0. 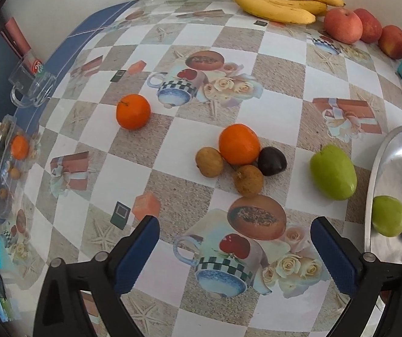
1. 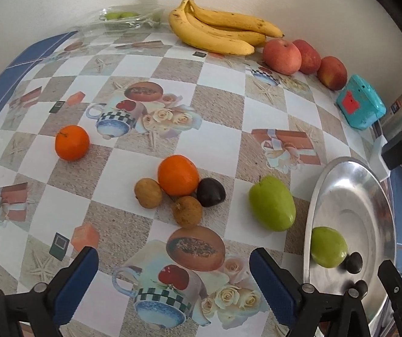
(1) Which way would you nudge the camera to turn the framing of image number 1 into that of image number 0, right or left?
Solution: left
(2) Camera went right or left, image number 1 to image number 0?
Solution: left
